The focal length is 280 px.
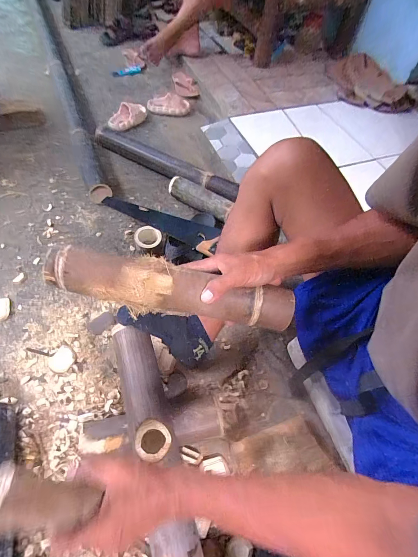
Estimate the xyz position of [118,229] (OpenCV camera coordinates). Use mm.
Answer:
(-281, -150, 864)

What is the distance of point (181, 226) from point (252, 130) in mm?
630

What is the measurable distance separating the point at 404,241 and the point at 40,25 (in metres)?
1.88

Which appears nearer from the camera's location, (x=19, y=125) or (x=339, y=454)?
(x=339, y=454)

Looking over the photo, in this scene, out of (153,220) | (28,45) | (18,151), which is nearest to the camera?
(153,220)

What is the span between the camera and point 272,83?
1.35m

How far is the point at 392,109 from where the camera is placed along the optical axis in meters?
1.22

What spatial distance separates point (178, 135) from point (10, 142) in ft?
1.98

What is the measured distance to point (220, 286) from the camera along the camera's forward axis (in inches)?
14.69

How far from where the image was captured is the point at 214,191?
2.908 ft

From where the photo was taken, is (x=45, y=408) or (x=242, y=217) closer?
(x=242, y=217)

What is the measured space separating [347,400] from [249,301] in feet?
0.82

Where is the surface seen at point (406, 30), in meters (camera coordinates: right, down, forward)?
(0.755, -0.948, 1.205)

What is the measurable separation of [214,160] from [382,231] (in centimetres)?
76.2

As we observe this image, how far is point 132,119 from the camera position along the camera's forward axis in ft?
3.69

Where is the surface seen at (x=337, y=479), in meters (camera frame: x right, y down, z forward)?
(0.132, 0.208, 0.283)

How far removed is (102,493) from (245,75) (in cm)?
160.0

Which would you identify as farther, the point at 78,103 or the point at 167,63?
the point at 167,63

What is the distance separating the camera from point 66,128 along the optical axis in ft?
3.60

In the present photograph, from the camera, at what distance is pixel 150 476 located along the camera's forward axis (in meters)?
0.29

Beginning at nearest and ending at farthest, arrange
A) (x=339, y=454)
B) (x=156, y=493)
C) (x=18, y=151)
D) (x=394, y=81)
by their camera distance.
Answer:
(x=156, y=493)
(x=339, y=454)
(x=18, y=151)
(x=394, y=81)

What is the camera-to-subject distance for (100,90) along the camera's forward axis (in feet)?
3.93

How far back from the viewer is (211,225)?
0.85m
